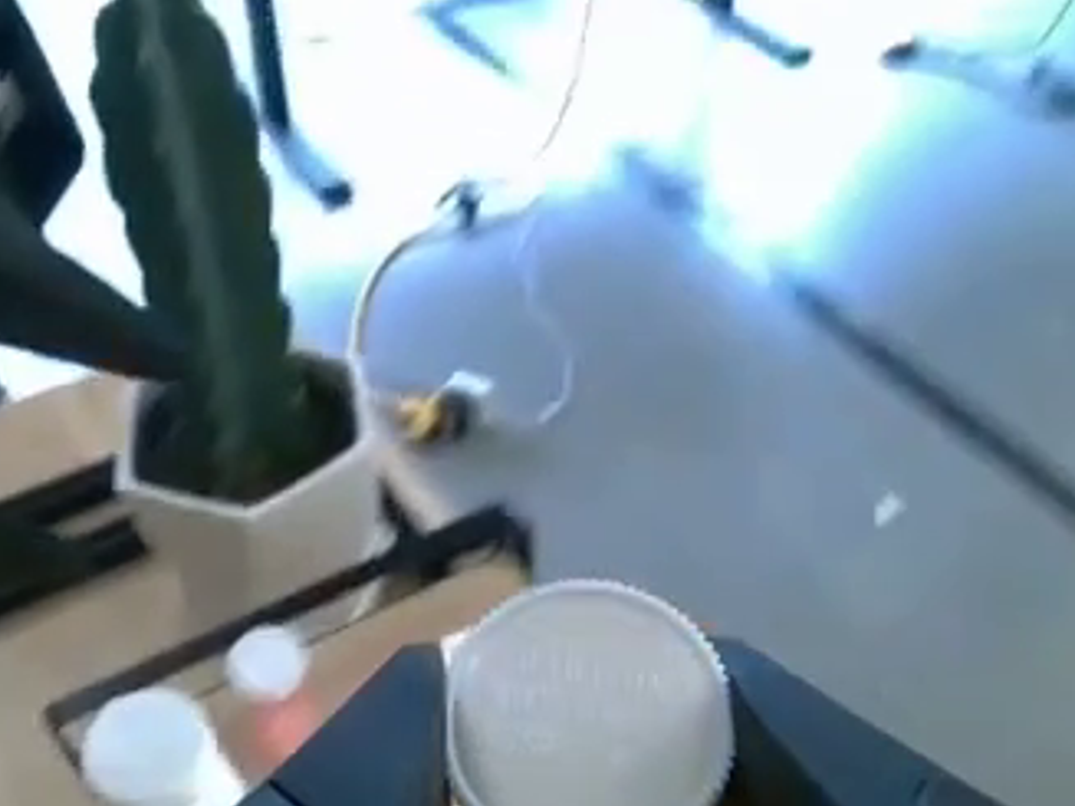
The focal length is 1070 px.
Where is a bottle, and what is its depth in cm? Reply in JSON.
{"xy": [159, 771], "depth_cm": 31.9}
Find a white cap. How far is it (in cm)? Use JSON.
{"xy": [590, 699], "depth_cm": 9.4}
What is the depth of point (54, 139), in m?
0.265
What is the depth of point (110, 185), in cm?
46.1
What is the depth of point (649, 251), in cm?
229.7
